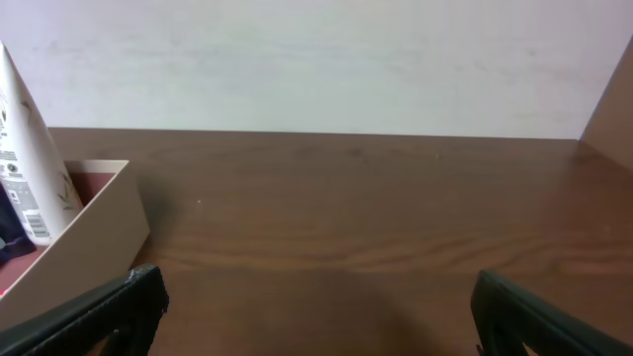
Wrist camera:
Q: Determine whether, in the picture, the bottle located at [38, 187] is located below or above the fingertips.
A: above
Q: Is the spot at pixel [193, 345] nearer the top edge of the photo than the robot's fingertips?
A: no
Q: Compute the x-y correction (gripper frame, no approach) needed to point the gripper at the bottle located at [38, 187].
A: left by 24 cm and down by 5 cm
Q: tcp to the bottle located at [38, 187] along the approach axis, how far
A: ~17 cm
